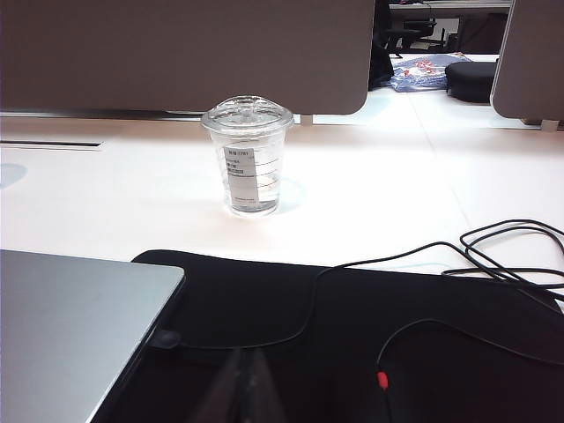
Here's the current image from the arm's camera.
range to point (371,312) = 12 inches
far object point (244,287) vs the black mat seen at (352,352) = point (244,287)
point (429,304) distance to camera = 12 inches
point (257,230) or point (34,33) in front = point (257,230)
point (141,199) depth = 19 inches
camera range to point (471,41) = 143 inches
